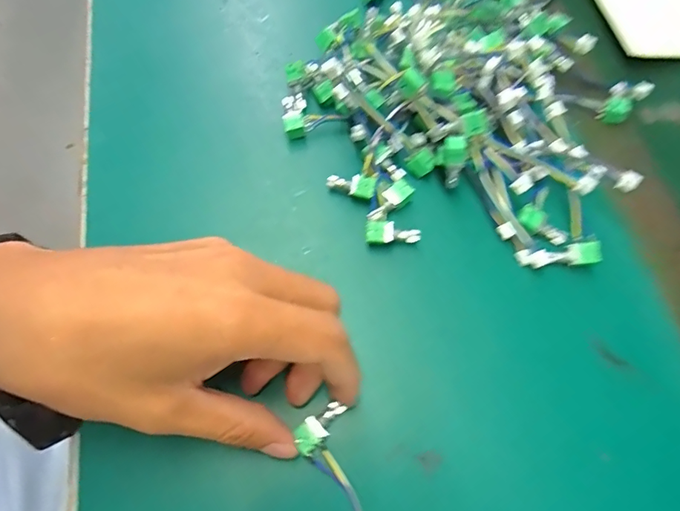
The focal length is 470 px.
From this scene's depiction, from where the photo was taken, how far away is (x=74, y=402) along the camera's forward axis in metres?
0.17

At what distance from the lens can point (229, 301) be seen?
0.17 metres

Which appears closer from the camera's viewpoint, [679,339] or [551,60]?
[679,339]

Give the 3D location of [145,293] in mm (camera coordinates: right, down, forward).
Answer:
(-69, 13, 166)

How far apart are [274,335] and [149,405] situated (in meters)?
0.05

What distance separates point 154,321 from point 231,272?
0.105 ft

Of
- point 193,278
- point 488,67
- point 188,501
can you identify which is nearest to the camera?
point 193,278

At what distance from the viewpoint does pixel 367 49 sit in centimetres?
29.4

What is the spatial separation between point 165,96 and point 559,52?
92.3 cm

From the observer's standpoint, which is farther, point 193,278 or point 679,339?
point 679,339

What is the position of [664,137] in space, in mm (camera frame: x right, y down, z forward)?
(221, -80, 320)

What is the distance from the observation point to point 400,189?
271mm

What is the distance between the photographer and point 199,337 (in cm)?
16.3

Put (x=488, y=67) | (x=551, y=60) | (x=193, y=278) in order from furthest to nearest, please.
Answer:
1. (x=551, y=60)
2. (x=488, y=67)
3. (x=193, y=278)

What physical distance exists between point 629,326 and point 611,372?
27mm

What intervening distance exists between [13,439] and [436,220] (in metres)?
0.37

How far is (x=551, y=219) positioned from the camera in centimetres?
26.8

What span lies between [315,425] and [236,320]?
3.19 inches

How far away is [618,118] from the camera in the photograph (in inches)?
11.78

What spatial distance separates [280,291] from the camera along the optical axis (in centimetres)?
18.9

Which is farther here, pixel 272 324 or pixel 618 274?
pixel 618 274

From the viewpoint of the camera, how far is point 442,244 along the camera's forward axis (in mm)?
266
